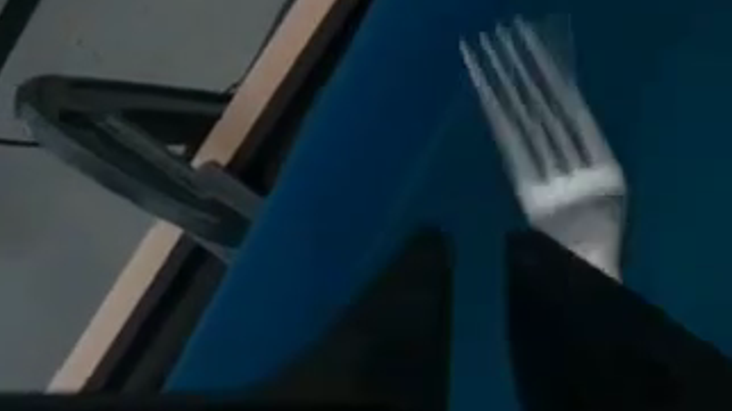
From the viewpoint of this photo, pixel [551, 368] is 85 mm away.
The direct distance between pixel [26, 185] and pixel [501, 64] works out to 1417 mm.
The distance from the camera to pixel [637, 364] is 66 mm.
